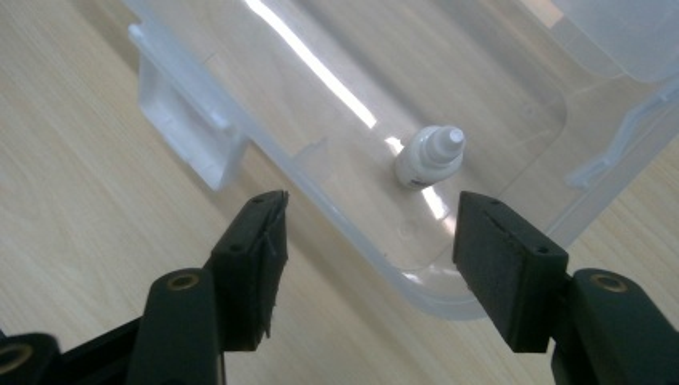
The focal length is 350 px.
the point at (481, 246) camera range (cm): 9
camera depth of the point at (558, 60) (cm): 25
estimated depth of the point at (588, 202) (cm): 15
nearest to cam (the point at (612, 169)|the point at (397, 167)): point at (612, 169)
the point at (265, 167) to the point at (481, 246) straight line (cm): 18
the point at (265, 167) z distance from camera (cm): 24
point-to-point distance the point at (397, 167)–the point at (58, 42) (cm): 26
